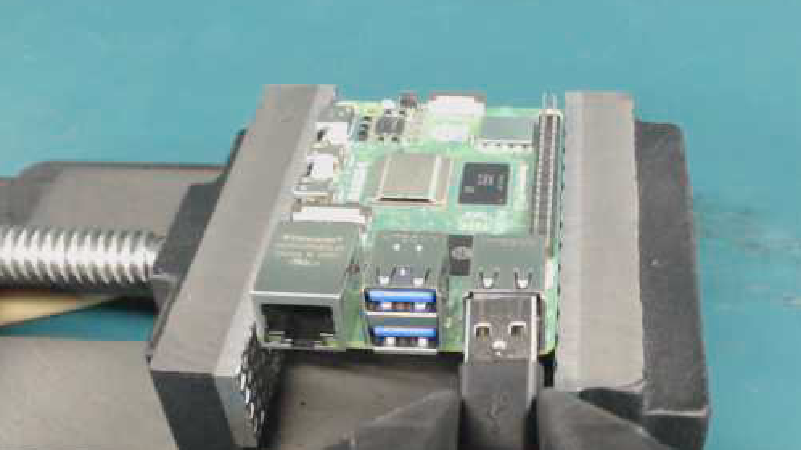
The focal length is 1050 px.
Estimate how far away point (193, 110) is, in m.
0.356
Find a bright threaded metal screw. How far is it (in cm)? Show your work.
Position in the image: (50, 257)
Edges: (78, 289), (81, 228)
Apparent span = √((81 - 78)² + (289 - 228)²) = 61 px
Actual span ≈ 1.4 cm
Depth = focal length · actual span / apparent span = 1050 · 1.4 / 61 = 24.1 cm
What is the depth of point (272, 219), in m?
0.219
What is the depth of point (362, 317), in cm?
18.8
